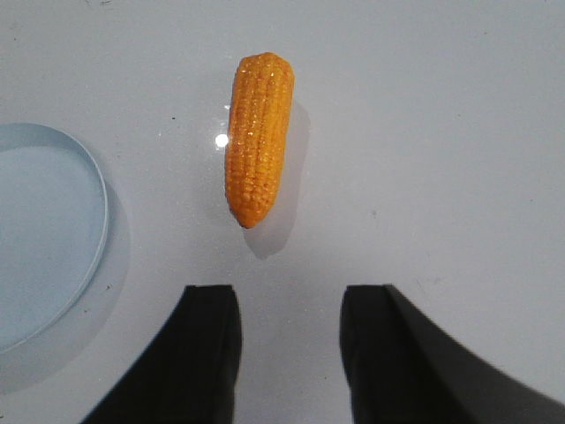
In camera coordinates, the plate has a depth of 0.349 m.
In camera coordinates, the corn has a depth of 0.318 m.
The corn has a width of 0.040 m.
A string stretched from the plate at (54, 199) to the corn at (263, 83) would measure 0.190 m.
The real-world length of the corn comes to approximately 0.135 m.
